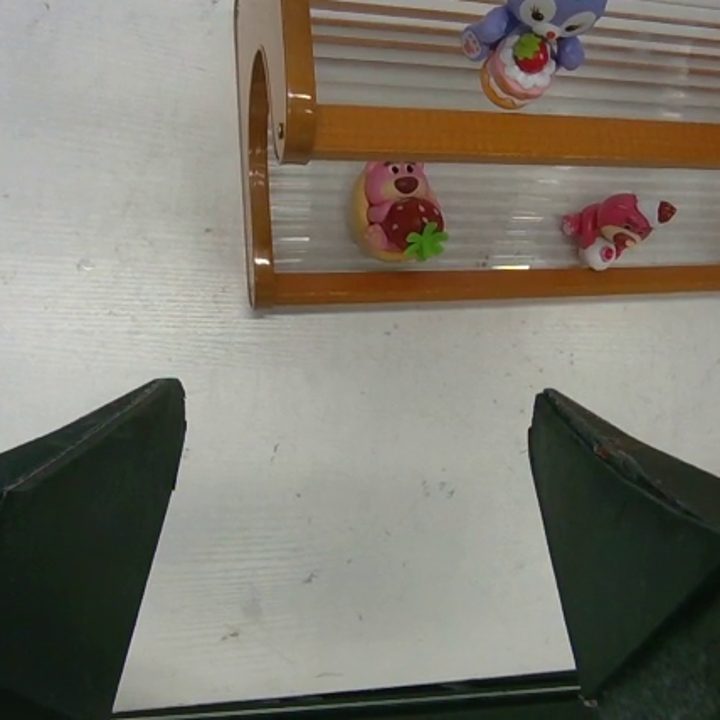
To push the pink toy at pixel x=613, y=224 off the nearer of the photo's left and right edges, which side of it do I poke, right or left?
left
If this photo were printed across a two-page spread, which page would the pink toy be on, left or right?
right
